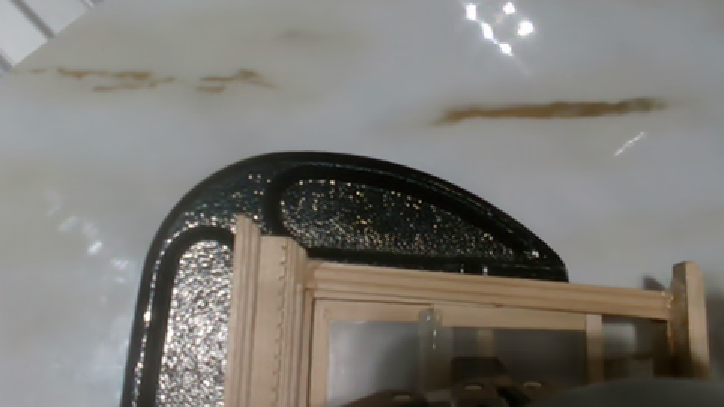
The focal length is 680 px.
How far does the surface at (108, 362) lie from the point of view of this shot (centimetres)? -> 22.2 cm
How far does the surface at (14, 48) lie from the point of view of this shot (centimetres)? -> 24.3 cm
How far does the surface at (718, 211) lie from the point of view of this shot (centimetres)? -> 25.9 cm
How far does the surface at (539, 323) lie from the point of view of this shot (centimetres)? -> 21.4 cm
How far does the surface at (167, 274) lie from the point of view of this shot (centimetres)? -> 21.8 cm
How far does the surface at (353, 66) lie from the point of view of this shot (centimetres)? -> 25.5 cm
